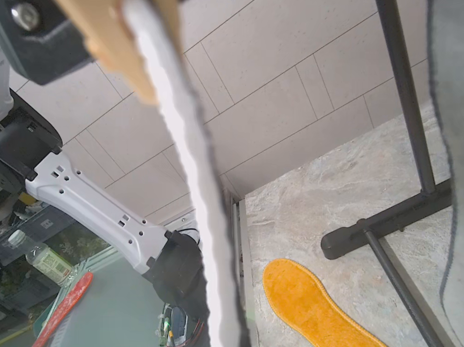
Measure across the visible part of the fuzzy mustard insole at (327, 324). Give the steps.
True span ≈ 5.8 cm
Edge pixels: (310, 342), (342, 310)
Apparent span = sqrt((342 - 310)^2 + (342 - 310)^2) = 45 px
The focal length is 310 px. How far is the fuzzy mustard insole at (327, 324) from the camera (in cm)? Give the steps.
Depth = focal length * true span / apparent span = 310 * 5.8 / 45 = 40.0 cm
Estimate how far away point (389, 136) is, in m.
0.59
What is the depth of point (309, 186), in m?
0.63
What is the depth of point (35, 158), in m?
0.43
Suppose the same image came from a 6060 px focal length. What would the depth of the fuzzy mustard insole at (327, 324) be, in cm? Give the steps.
Depth = focal length * true span / apparent span = 6060 * 5.8 / 45 = 781.1 cm
